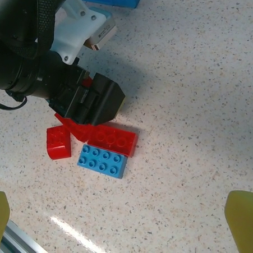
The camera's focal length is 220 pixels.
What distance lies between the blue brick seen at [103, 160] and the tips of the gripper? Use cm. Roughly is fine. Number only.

21

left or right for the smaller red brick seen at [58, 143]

left

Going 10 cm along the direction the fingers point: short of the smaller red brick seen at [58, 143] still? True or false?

True

